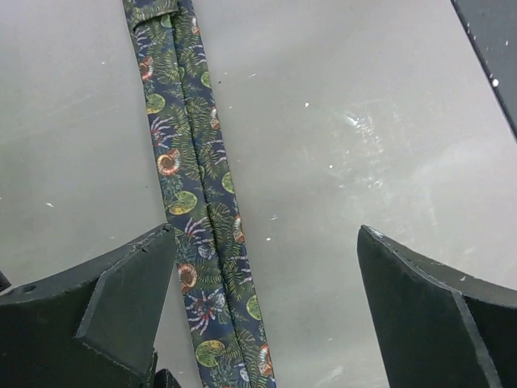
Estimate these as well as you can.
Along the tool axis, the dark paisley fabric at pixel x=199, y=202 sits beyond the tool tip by 7.2 centimetres.
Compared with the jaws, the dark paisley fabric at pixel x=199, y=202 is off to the left.
